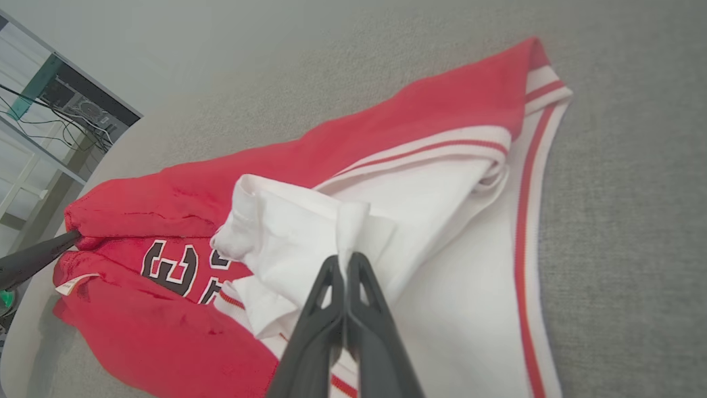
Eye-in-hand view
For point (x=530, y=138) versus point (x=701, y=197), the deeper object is point (x=530, y=138).
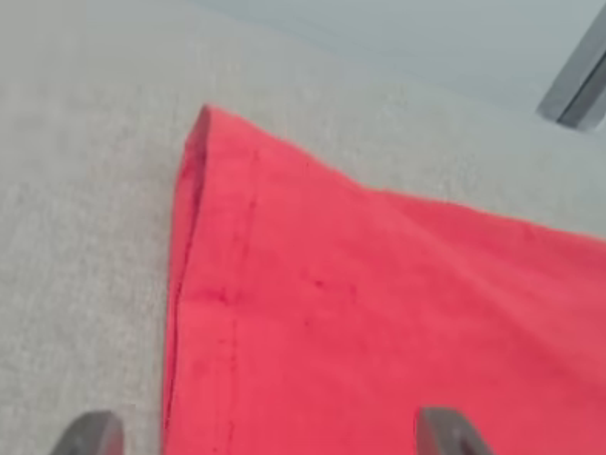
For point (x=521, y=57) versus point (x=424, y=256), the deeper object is point (x=521, y=57).
